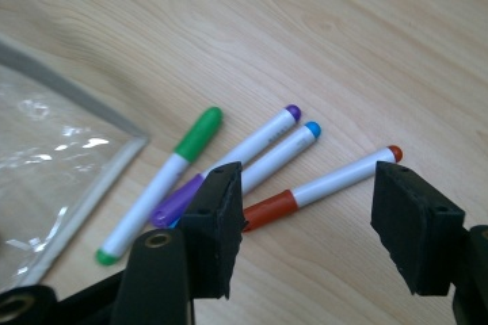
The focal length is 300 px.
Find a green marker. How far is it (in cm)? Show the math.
Position in the image: (189, 149)
Endpoints: (101, 263), (218, 109)
Apparent span = √((218 − 101)² + (263 − 109)²) = 193 px
Real span ≈ 13.5 cm
Depth = focal length × real span ÷ apparent span = 300 × 13.5 ÷ 193 = 21.0 cm
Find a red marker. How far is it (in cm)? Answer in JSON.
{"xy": [283, 203], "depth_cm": 20.7}
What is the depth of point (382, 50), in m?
0.259
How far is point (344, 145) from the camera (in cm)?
23.3
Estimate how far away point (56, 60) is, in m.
0.250
